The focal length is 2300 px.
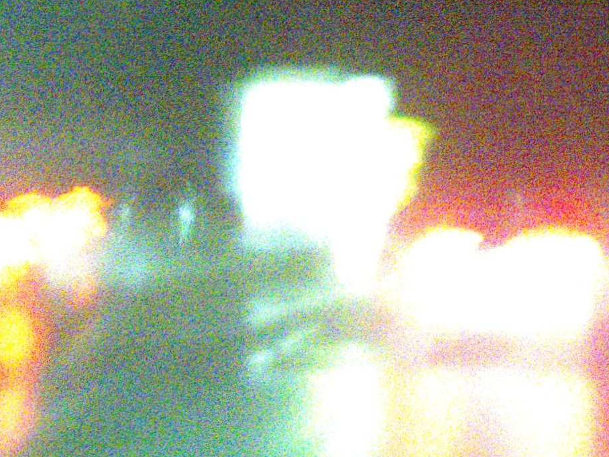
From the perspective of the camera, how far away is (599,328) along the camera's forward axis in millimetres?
20918

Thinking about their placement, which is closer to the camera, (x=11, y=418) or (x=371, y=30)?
(x=11, y=418)

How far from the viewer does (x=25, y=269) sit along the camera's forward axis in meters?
31.6

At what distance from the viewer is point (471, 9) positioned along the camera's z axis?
41.9 metres

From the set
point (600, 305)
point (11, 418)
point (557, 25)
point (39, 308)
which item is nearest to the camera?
point (11, 418)

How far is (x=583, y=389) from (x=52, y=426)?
7430 mm

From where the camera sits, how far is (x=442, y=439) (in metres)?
41.9

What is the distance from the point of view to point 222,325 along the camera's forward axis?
4211cm

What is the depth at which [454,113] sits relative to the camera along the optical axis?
138 ft

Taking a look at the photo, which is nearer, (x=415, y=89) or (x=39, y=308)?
(x=39, y=308)

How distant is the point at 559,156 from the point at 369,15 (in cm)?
432

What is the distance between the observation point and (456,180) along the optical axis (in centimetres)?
4205

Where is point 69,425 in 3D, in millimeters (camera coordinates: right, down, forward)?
(-1502, 1253, 14780)

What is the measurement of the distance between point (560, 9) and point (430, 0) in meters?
2.36

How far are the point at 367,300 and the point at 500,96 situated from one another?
4423 millimetres

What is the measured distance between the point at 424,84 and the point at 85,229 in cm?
1885

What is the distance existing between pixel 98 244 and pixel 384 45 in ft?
61.3

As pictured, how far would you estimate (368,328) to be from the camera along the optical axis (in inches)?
1658

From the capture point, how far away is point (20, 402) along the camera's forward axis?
16.2m

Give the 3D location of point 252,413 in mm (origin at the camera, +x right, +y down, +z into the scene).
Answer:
(-955, 3354, 42123)

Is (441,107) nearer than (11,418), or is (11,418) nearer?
(11,418)

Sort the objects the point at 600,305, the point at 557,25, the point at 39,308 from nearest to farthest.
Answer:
the point at 600,305 < the point at 39,308 < the point at 557,25

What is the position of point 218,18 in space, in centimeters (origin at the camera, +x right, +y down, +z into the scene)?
(-155, -379, 4192)
